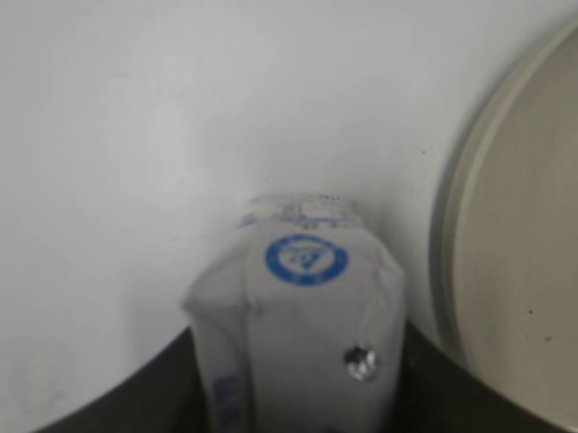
Do you think the surface at <527, 300> or the spot at <302, 316> is closer to the camera? Going with the spot at <302, 316>.
Give me the depth of the surface at <199, 355>. I need it in centimetres. Its depth is about 8.0 cm.
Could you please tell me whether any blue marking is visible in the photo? Yes, there is.
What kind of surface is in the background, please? A plain, whitish surface
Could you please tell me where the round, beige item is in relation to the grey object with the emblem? The round, beige item is to the right of the grey object with the emblem.
